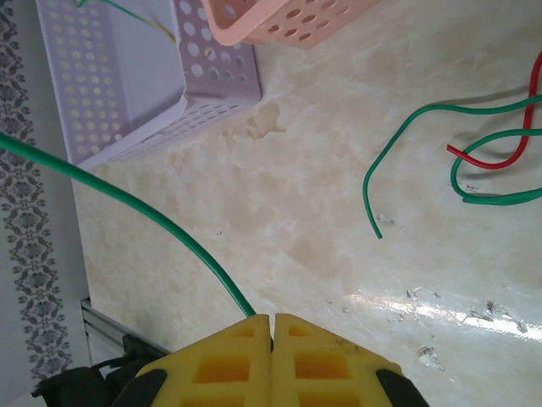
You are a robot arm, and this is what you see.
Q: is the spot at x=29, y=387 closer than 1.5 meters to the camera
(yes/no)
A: yes
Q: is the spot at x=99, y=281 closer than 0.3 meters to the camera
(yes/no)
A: no
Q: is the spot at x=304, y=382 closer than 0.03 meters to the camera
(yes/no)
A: no
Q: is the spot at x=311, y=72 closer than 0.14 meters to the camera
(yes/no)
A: no
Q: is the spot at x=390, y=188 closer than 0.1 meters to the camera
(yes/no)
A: no
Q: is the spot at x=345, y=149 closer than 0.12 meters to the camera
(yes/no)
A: no
